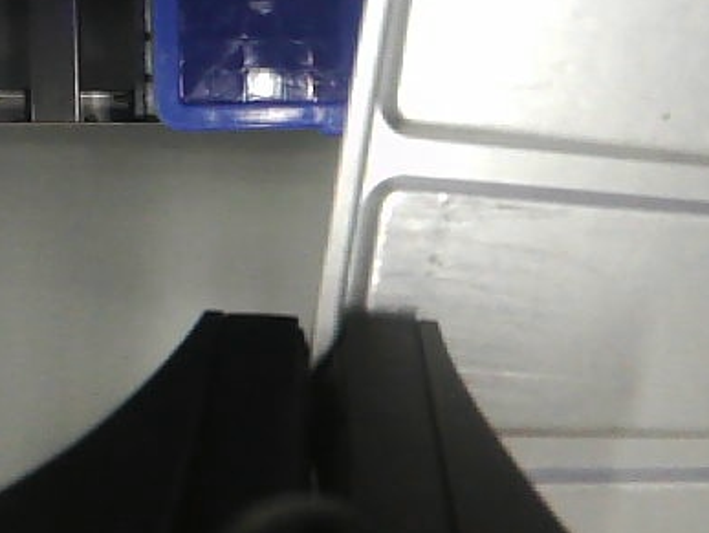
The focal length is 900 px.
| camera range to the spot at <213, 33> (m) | 0.885 |
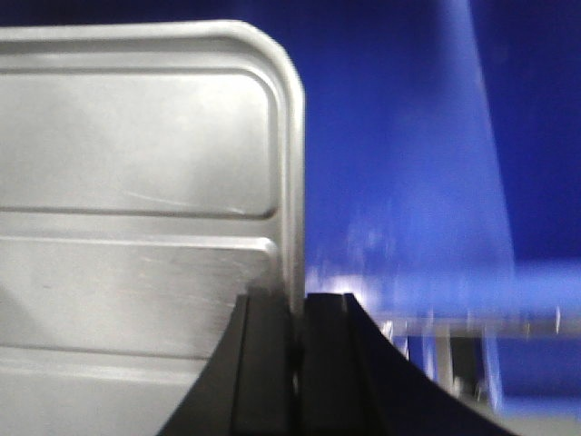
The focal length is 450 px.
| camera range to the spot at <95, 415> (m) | 0.138 |
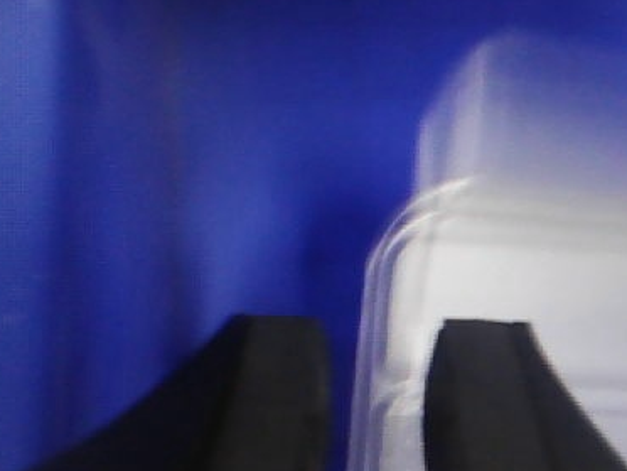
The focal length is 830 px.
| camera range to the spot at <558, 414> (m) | 0.088 |
